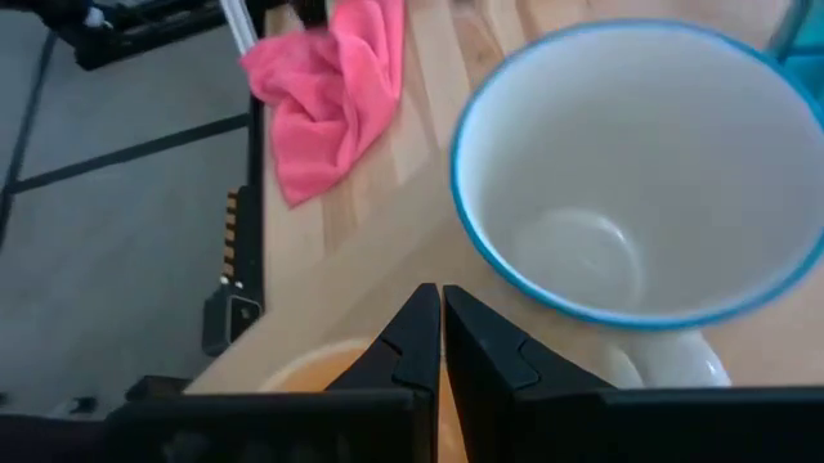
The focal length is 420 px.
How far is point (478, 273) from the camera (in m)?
0.20
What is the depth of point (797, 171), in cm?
9.7
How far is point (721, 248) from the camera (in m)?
0.11
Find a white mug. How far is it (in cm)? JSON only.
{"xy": [639, 140], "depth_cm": 13.9}
